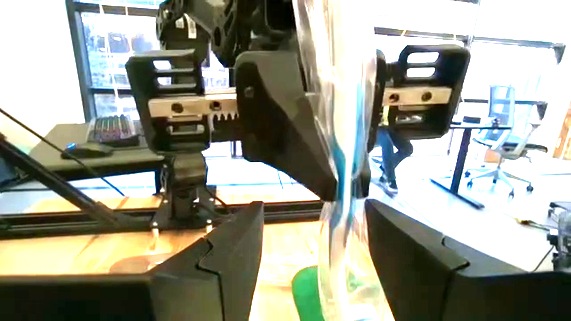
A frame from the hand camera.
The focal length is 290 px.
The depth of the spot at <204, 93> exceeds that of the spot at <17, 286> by 12.8 cm.
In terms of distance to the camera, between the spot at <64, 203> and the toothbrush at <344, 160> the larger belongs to the spot at <64, 203>.
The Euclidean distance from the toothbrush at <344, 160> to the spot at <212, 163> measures 375.9 cm.
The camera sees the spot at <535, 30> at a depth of 408.8 cm.
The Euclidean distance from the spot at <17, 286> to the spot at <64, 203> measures 81.3 cm.
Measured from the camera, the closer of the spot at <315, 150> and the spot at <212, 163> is the spot at <315, 150>.
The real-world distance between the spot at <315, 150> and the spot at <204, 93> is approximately 8.7 cm.
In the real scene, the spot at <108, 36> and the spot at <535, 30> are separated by 557.3 cm, point to point.
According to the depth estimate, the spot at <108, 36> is 310.4 cm from the camera.
